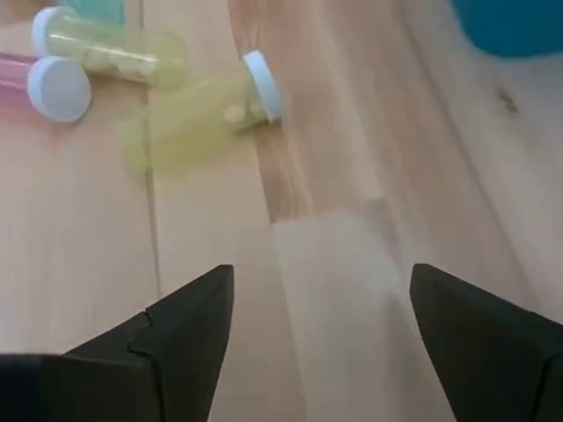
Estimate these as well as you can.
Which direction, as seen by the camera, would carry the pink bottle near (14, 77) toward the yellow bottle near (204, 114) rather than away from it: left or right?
Right

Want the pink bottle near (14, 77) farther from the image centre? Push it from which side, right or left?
Right

